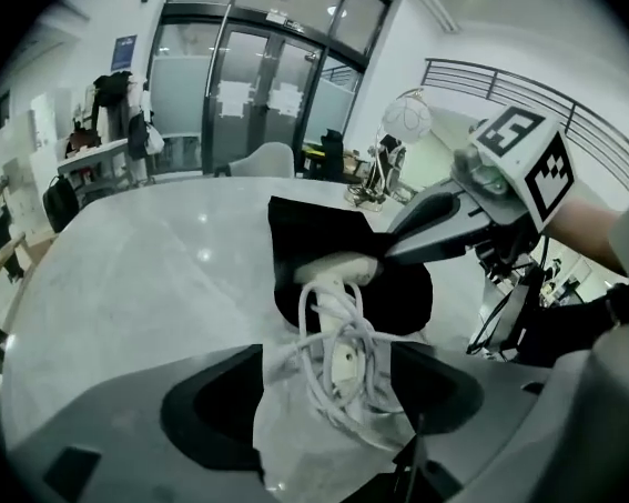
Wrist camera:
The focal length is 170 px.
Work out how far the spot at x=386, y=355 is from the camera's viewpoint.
6.4 in
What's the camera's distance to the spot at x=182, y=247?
8.9 in
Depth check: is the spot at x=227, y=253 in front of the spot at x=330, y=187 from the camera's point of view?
Yes
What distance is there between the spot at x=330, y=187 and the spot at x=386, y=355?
23.2 in
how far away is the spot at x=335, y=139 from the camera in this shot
94.2 in
